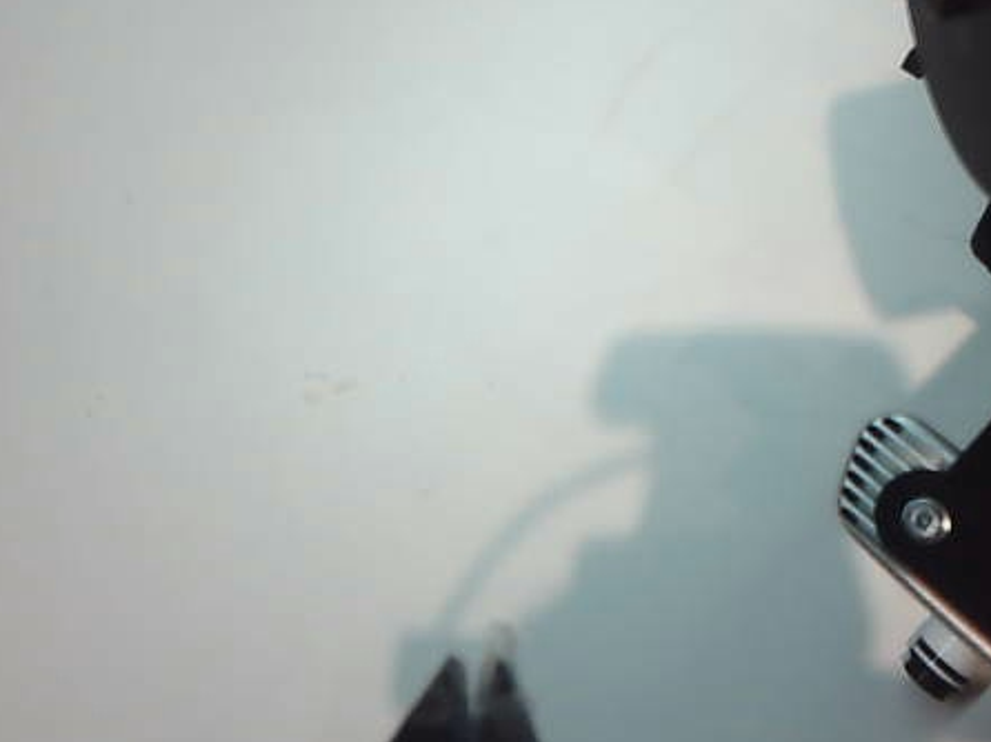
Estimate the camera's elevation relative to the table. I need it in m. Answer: 0.299 metres
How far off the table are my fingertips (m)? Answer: 0.208 metres
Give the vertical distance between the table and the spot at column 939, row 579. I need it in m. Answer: 0.130 metres
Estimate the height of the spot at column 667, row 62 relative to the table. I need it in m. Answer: 0.000 metres
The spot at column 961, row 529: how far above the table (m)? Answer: 0.131 metres
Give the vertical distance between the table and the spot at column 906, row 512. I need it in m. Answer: 0.129 metres
